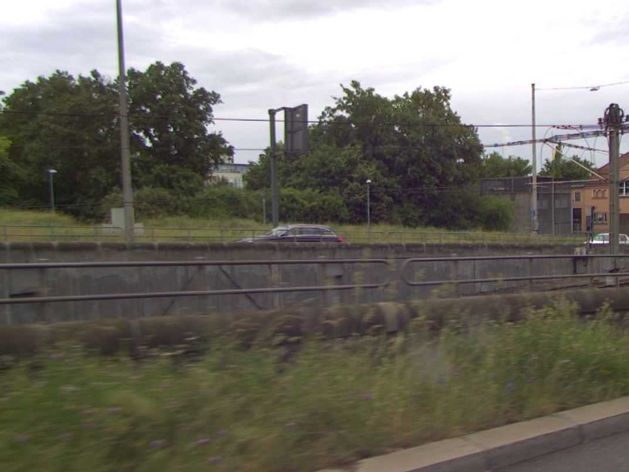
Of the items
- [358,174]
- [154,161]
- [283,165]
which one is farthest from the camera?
[283,165]

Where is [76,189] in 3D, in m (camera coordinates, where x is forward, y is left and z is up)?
(49.53, 19.22, 3.69)

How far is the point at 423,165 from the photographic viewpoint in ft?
178

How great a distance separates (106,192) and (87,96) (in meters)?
9.17

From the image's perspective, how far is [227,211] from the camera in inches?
1716

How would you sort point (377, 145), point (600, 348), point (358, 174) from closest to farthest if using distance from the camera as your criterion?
1. point (600, 348)
2. point (358, 174)
3. point (377, 145)

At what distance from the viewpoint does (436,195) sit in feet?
186

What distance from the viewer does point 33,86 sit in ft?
172

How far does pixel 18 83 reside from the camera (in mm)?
52382

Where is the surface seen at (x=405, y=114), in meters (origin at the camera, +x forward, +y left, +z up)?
(56.25, -9.16, 11.49)

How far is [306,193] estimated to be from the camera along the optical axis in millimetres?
48957

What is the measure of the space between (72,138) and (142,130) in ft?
16.6

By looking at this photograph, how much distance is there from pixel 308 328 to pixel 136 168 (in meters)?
42.0

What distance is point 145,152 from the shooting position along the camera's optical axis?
46316 millimetres

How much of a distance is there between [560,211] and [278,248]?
198ft

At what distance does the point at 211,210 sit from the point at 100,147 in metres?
11.0

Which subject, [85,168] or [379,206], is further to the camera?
[379,206]

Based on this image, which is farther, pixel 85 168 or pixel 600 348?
pixel 85 168

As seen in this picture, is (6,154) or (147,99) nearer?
(147,99)

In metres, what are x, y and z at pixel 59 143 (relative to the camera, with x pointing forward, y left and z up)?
(48.41, 20.04, 7.06)

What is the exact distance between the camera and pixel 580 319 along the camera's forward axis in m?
5.60

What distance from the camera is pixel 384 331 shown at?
492 cm

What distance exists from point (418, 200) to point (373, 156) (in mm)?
6070
